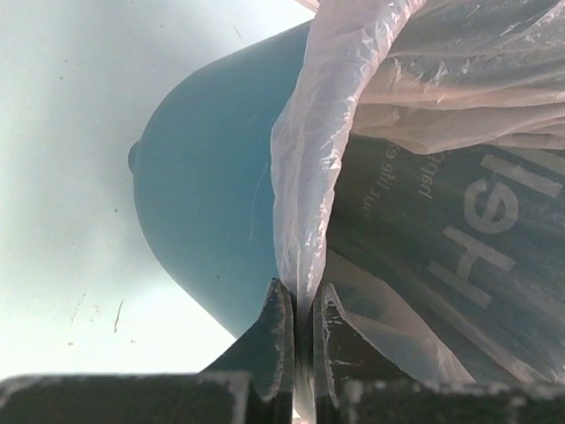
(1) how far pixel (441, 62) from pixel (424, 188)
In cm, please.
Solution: 11.0 centimeters.
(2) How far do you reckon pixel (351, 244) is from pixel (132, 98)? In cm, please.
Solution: 23.1 centimeters.
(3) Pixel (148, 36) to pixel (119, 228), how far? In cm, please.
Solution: 18.0 centimeters.
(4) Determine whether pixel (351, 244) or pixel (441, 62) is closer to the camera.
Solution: Pixel (441, 62).
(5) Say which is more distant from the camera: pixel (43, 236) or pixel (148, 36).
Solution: Pixel (148, 36).
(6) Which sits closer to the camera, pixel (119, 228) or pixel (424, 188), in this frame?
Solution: Pixel (424, 188).
